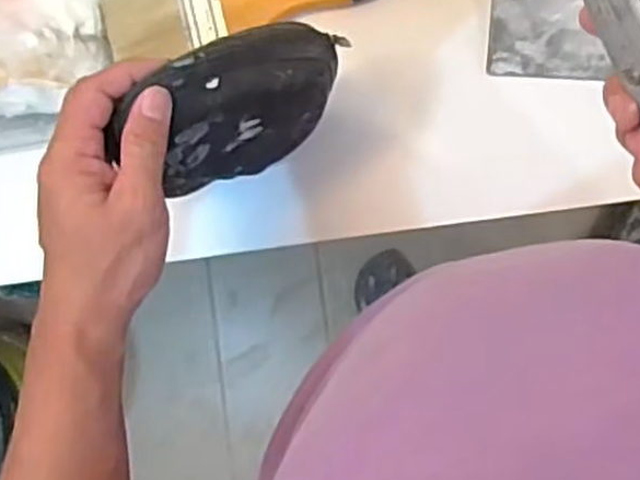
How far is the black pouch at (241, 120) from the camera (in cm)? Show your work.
Edges: (105, 128), (347, 47)
Physical size ≈ 16.2 cm
Size in pixels = √((347 - 105)² + (128 - 47)²) = 255 px
Focal length ≈ 800 px
Distance = focal length × physical size / size in pixels = 800 × 16.2 / 255 = 50.8 cm
